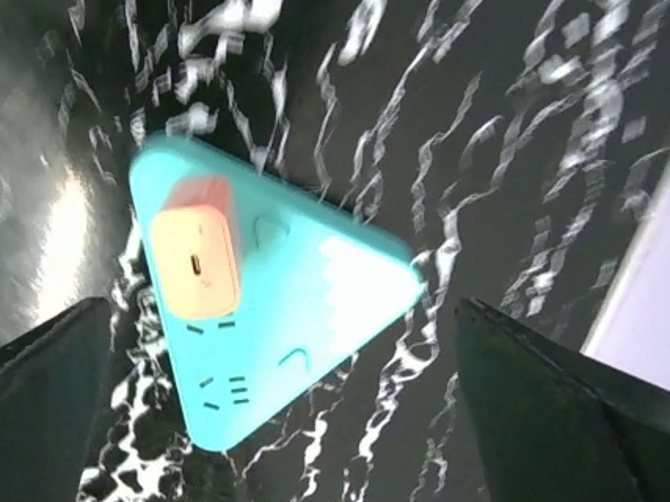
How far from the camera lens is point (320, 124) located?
29.0 centimetres

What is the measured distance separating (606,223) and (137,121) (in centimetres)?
26.6

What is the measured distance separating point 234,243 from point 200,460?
0.553 feet

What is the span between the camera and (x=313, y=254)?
263 mm

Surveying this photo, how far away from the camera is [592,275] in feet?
1.232

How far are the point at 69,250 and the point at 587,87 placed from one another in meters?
0.273

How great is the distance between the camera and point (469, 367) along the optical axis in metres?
0.141

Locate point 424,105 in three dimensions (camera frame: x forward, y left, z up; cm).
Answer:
(30.3, -4.3, 7.1)

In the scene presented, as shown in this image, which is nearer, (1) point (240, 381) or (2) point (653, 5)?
(1) point (240, 381)

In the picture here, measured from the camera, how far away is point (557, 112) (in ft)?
1.076

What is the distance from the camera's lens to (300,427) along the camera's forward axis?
0.349 metres

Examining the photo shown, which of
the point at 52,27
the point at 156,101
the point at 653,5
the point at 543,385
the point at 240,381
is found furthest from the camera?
the point at 653,5

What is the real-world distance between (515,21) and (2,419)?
288mm

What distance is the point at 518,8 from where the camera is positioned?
0.986 ft

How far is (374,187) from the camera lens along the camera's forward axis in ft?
1.018

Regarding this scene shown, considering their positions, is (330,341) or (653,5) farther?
(653,5)

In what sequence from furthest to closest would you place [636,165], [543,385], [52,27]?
[636,165]
[52,27]
[543,385]

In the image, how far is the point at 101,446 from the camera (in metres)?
0.314

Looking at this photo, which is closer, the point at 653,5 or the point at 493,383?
the point at 493,383

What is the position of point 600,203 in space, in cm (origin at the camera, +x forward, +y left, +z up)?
(35.8, -14.9, 2.7)

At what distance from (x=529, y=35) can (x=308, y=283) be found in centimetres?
16.6

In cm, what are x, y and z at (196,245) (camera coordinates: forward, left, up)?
(21.3, 4.8, 0.2)

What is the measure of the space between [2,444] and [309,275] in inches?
7.12
